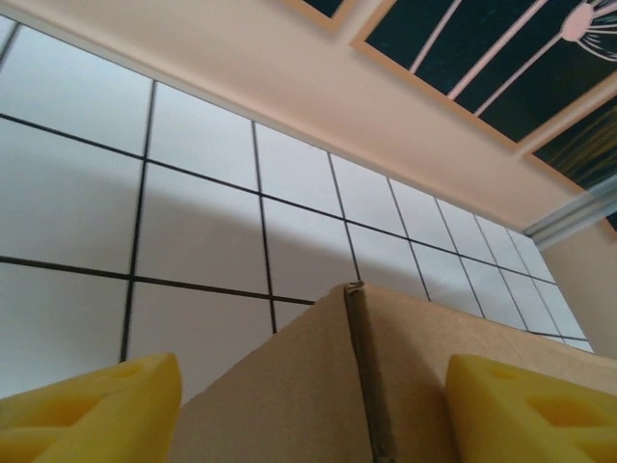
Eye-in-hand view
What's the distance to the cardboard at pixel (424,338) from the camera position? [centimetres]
Its depth is about 10.3 cm.
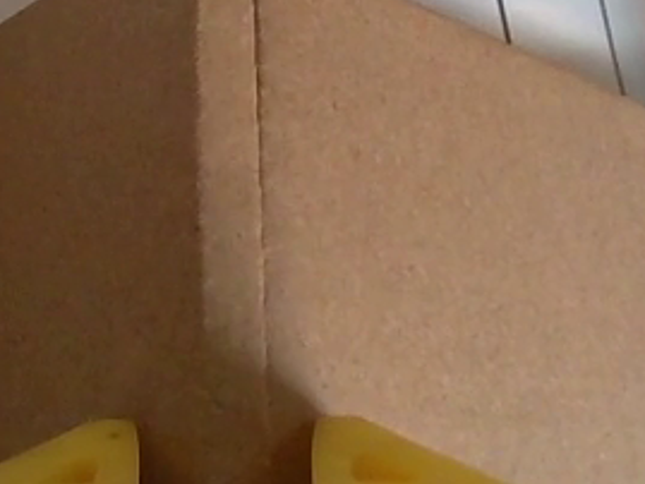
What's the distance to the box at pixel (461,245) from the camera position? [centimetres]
Its depth is about 12.3 cm.
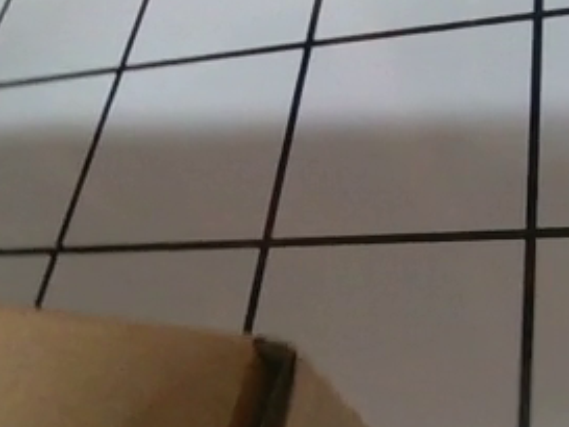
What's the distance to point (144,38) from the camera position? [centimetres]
Its depth is about 41.1 cm.
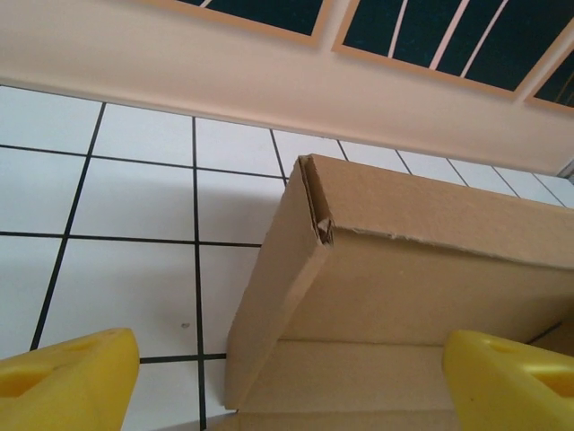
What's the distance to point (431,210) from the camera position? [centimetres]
Its depth is about 14.8 cm.
